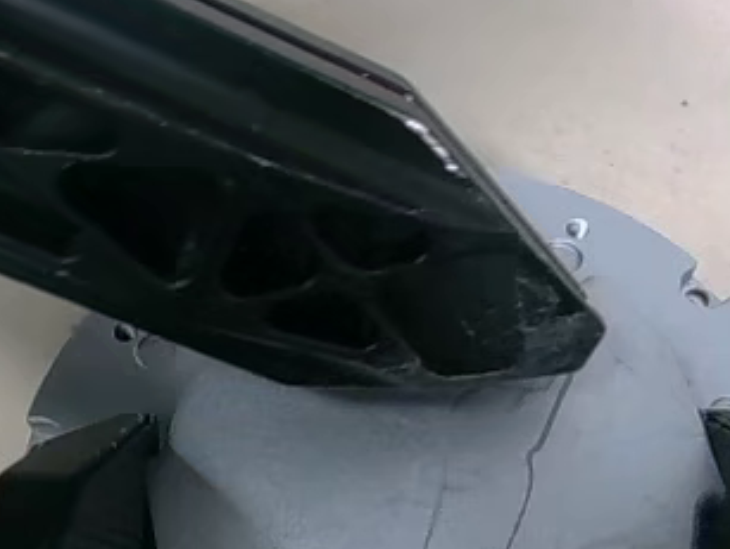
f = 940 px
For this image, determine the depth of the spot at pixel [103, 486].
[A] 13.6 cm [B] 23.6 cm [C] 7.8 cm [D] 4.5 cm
[C] 7.8 cm
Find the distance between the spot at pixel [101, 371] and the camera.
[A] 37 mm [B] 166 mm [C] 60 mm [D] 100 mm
[D] 100 mm
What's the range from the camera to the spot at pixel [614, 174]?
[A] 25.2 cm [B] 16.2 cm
[B] 16.2 cm
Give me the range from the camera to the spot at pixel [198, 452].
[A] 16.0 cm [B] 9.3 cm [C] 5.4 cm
[B] 9.3 cm
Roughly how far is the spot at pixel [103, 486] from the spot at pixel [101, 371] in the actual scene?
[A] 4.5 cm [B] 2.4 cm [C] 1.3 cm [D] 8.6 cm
[B] 2.4 cm
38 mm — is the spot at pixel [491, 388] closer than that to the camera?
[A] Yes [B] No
[B] No
